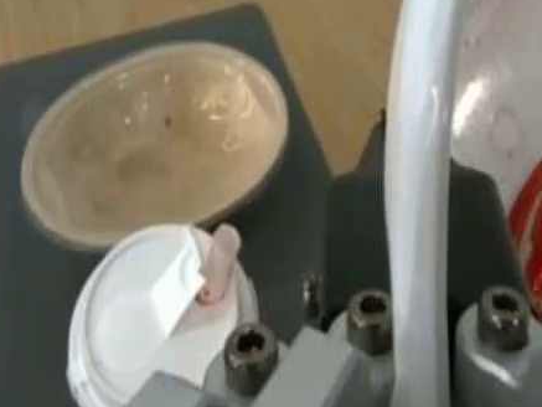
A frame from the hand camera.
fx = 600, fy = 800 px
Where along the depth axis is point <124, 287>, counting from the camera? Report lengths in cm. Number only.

30.7

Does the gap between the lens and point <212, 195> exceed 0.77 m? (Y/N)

N

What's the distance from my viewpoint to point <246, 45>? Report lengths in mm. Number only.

658

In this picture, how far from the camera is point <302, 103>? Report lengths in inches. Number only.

24.8

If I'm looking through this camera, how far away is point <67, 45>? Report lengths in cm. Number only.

63.9

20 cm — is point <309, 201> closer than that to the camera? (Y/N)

N

